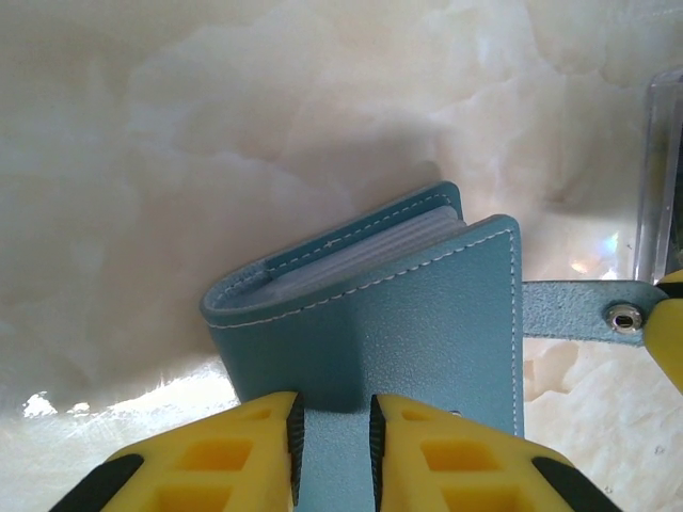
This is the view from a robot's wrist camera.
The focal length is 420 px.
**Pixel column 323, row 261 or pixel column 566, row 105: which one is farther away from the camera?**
pixel column 566, row 105

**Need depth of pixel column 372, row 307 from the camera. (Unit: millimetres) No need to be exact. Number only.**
91

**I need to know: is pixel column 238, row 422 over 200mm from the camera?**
no

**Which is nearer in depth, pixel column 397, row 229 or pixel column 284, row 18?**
pixel column 284, row 18

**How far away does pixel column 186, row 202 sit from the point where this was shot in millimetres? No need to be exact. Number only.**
91

